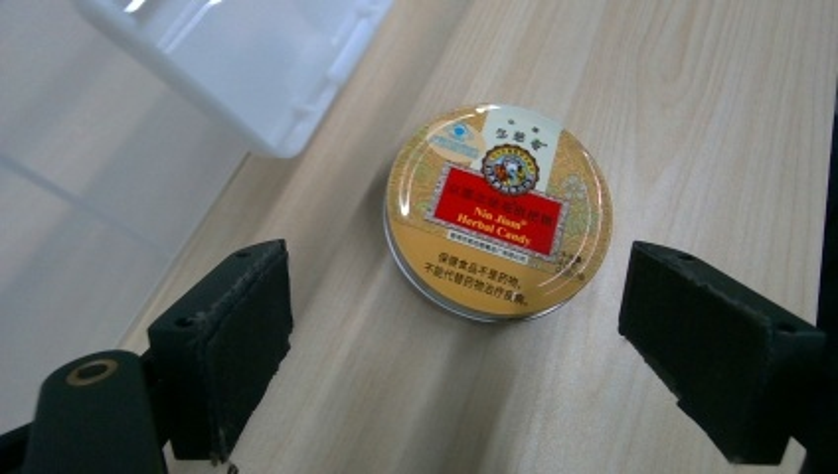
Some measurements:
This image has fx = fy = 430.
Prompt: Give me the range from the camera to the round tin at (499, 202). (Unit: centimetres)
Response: 13 cm

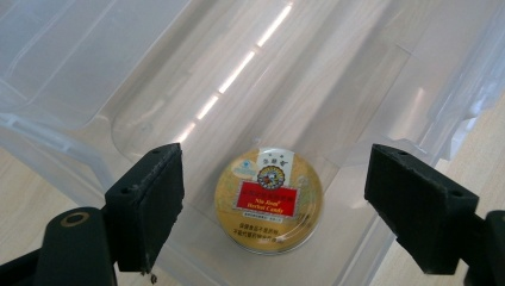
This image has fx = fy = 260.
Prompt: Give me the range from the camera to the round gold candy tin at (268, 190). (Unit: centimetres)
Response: 18 cm

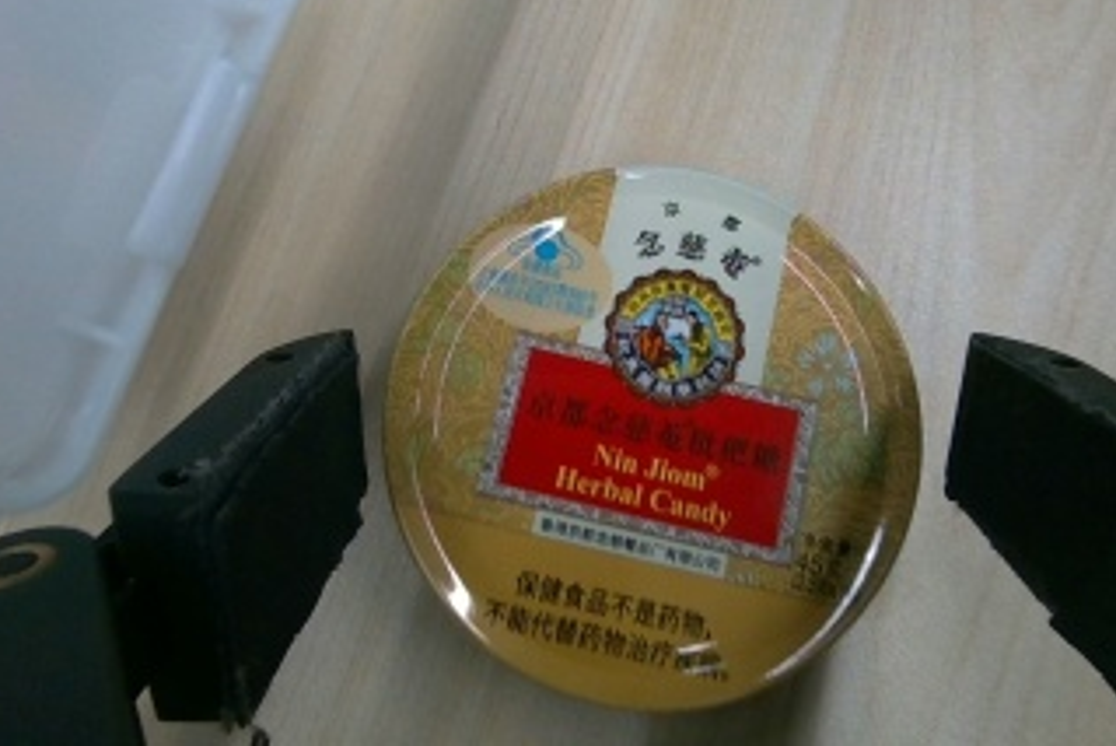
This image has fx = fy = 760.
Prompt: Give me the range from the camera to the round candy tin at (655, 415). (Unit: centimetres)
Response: 10 cm

